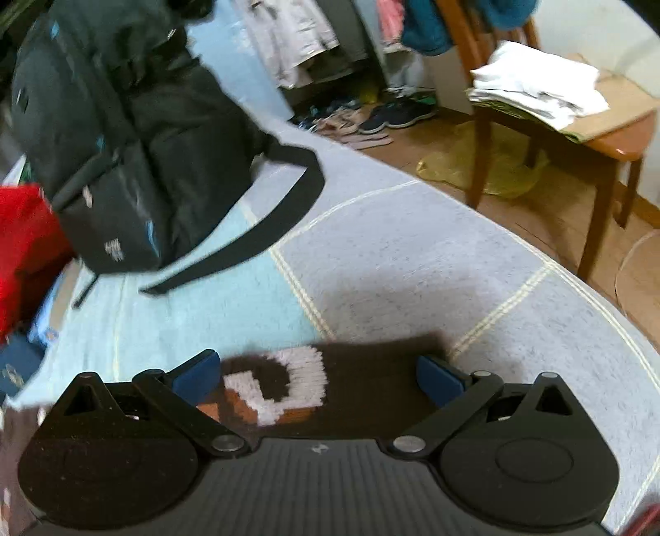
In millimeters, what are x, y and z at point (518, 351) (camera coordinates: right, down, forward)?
(101, 35, 131)

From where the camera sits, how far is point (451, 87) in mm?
1091

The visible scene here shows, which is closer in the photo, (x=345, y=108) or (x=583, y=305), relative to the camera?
(x=583, y=305)

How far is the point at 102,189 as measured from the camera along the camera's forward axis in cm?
25.1

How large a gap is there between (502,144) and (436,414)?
122.6 cm

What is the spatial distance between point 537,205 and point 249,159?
0.839 metres

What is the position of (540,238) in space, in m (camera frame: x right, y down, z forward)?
(0.594, -0.121, 0.671)

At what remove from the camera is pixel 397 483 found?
0.045 metres

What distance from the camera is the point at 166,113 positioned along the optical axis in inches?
9.14

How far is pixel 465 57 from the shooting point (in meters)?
0.478

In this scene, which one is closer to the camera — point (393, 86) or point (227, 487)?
point (227, 487)

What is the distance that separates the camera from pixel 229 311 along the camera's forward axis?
0.215 meters

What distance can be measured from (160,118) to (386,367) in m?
0.283

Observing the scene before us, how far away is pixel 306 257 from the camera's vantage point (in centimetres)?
22.3

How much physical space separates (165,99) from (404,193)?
240mm

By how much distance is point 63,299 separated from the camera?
0.388 metres

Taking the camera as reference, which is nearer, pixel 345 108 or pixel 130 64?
pixel 130 64
